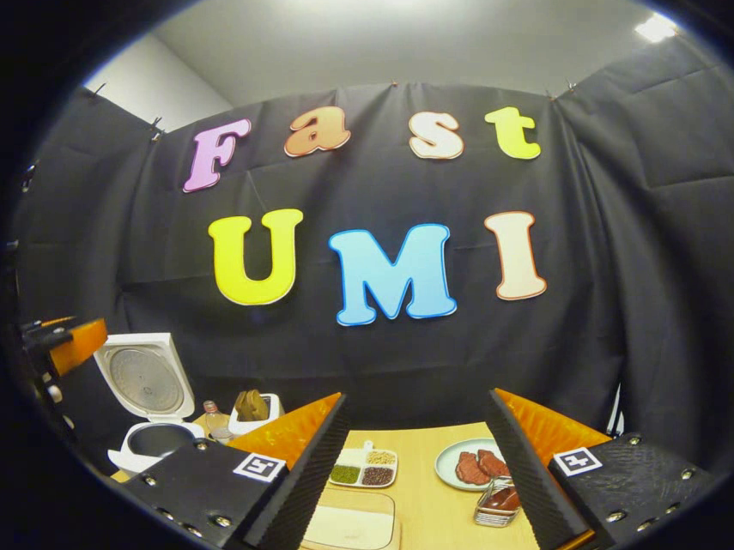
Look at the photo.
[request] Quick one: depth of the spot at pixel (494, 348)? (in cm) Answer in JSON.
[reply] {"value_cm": 75.7}
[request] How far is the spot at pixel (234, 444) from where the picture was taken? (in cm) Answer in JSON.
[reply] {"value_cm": 8.1}
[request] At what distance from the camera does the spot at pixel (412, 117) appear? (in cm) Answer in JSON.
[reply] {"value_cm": 85.0}
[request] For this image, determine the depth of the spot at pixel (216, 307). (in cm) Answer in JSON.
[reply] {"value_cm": 82.9}
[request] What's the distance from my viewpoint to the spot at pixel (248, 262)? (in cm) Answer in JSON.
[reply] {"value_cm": 82.6}
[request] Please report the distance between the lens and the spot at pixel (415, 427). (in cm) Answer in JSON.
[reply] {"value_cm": 76.0}
